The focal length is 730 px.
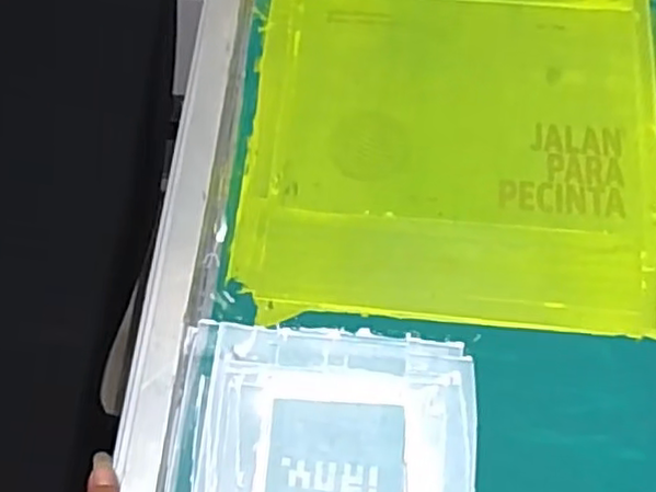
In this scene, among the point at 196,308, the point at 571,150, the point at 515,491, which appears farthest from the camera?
the point at 571,150

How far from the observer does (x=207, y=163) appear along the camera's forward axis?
0.622 metres

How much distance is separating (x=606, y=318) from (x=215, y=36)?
0.411 m

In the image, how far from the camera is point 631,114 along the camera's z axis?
667mm

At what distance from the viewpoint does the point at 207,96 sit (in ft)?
2.116

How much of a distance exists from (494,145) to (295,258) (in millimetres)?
199

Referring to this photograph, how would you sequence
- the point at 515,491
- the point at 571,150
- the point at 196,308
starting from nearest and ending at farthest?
the point at 515,491 < the point at 196,308 < the point at 571,150

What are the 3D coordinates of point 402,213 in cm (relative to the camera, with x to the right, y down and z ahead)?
(6.2, -2.5, 62.2)

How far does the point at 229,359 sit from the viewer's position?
56.4cm

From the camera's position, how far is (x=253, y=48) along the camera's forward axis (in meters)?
0.705

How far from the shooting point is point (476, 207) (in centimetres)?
62.3

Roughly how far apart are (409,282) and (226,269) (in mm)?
149

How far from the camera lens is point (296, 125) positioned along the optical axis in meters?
0.668

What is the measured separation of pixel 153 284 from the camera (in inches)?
22.29

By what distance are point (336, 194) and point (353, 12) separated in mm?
195

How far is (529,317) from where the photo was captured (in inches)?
22.82

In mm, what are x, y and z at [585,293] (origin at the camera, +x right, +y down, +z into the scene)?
(204, 40, 587)

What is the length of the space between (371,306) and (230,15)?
0.301 meters

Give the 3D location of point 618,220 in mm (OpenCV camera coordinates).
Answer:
(239, -18, 617)

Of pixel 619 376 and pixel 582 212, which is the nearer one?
pixel 619 376

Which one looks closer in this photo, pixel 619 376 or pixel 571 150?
pixel 619 376

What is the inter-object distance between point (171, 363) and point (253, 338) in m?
0.069
